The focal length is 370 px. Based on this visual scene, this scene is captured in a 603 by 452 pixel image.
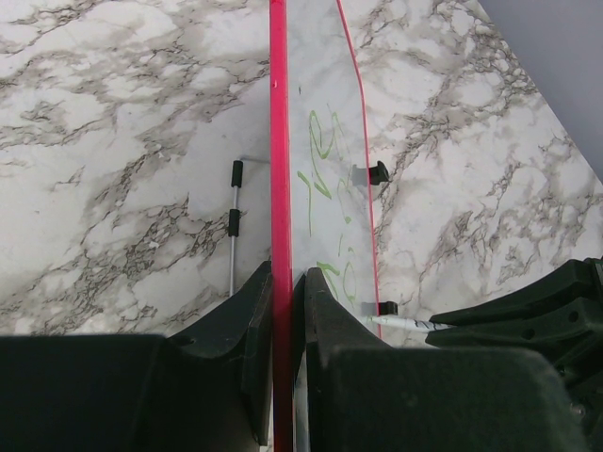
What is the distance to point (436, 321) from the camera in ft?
1.009

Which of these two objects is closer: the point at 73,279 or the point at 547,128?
the point at 73,279

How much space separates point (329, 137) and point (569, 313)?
190 mm

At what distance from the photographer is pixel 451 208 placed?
1.570ft

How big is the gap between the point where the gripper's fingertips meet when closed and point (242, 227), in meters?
0.222

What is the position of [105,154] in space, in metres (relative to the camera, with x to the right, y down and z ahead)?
(-0.179, -0.068, 0.329)

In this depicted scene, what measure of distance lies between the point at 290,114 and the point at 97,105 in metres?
0.274

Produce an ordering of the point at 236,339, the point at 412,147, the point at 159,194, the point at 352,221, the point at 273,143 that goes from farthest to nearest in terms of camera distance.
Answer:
the point at 412,147, the point at 159,194, the point at 352,221, the point at 273,143, the point at 236,339

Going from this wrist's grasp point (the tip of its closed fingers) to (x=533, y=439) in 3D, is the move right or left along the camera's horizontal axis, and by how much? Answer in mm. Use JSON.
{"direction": "right", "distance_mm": 24}

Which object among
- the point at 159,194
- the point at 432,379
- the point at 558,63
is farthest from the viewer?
the point at 558,63

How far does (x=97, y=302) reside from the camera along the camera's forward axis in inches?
11.85

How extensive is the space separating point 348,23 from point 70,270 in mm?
434

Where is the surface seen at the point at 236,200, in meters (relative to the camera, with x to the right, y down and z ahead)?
(-0.067, -0.030, 0.365)

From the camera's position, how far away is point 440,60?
536mm

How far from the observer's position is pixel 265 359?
0.343ft

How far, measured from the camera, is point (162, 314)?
1.043ft

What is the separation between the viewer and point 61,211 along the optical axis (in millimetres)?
305

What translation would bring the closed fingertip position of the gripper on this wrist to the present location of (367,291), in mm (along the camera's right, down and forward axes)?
(61, 34, 168)

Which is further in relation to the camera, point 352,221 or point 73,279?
point 73,279

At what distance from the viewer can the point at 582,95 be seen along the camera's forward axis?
23.65 inches

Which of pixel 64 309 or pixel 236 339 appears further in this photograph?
pixel 64 309

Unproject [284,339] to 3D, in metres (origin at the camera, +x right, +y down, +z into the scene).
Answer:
(-0.006, 0.033, 0.112)

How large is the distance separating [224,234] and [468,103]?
41.5cm

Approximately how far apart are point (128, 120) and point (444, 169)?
380mm

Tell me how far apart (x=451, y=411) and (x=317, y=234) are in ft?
0.454

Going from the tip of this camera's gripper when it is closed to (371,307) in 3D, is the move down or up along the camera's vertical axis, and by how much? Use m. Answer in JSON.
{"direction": "down", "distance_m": 0.050}

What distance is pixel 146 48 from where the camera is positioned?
1.202 feet
